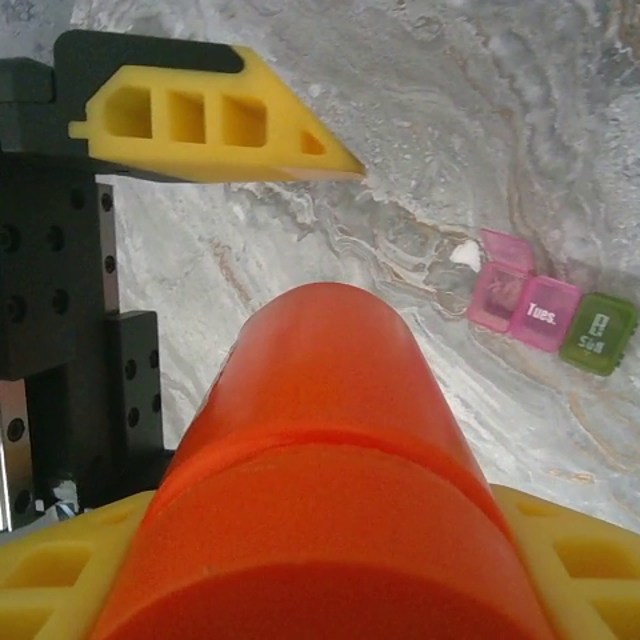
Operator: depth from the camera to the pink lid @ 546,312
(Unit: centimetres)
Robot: ~29.4 centimetres
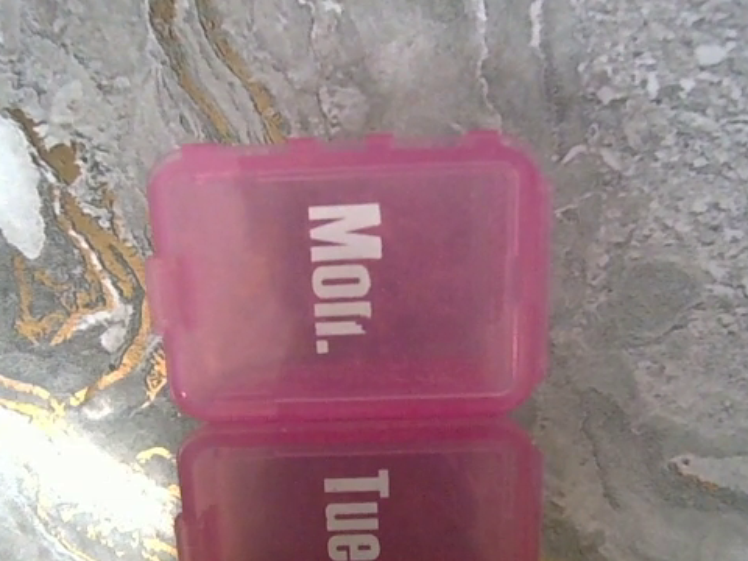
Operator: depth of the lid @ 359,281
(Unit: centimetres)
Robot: ~6.0 centimetres
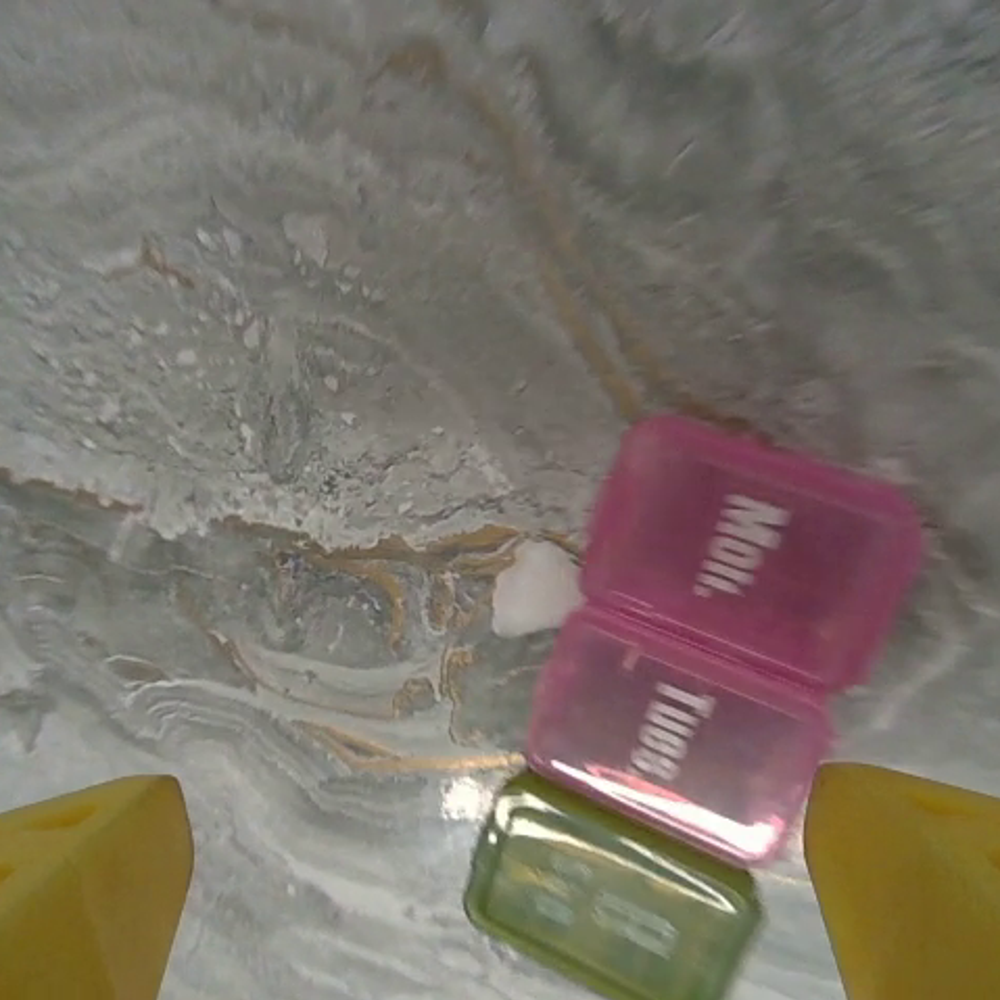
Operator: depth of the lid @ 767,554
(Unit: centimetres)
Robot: ~10.7 centimetres
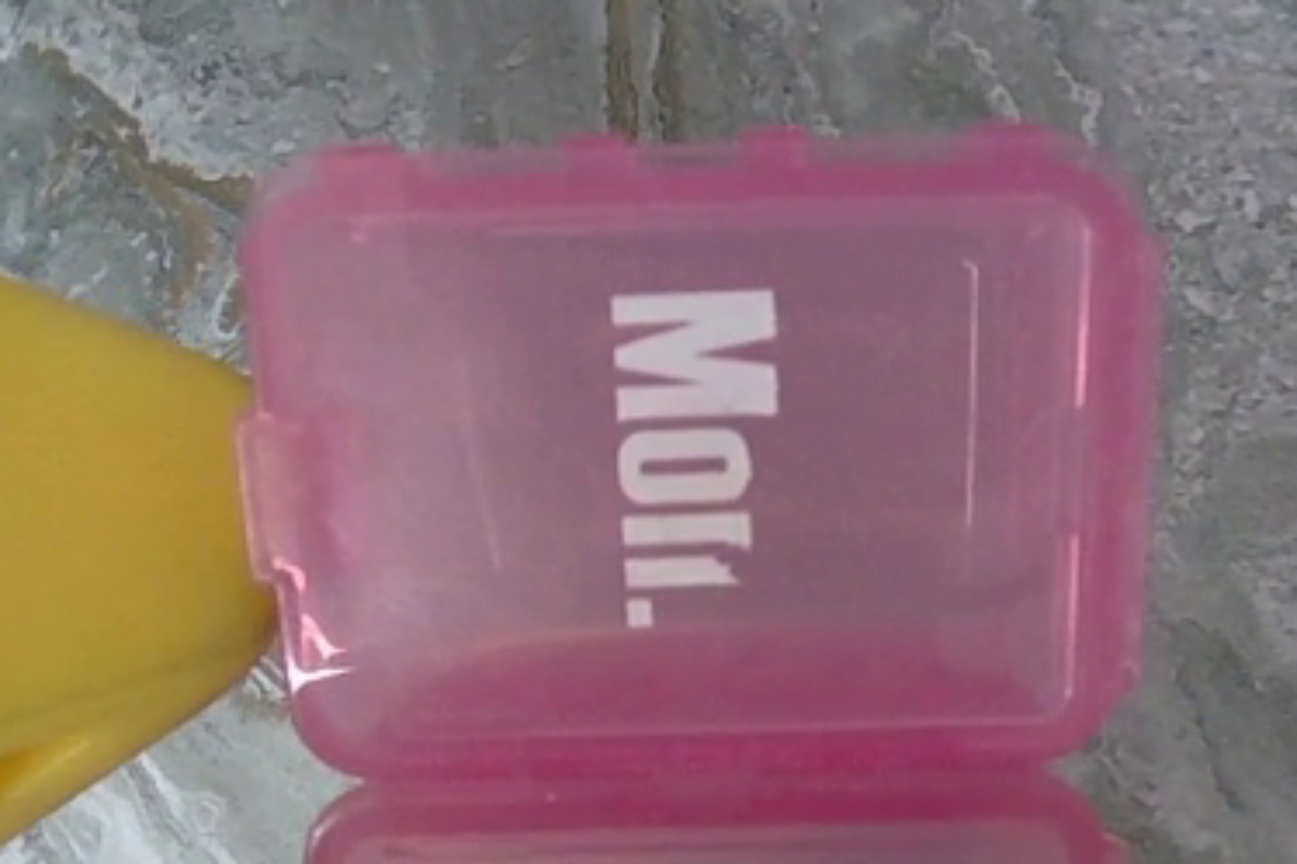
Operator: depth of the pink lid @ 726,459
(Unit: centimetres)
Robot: ~6.0 centimetres
